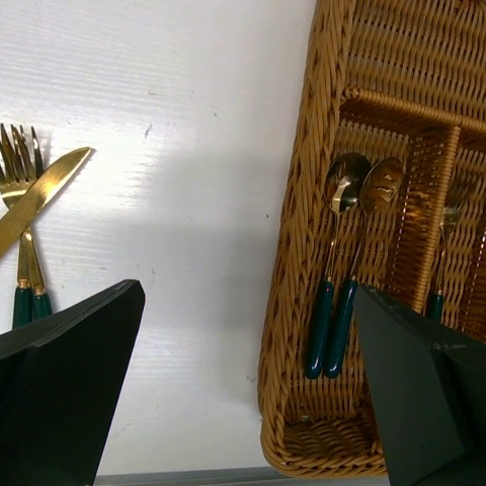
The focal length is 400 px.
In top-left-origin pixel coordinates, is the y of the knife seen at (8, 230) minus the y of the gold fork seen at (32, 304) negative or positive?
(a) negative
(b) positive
a
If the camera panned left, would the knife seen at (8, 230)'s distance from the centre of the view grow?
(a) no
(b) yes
a
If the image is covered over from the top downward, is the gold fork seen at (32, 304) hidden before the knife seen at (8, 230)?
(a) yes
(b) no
b
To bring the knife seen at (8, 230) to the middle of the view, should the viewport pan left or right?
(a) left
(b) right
a
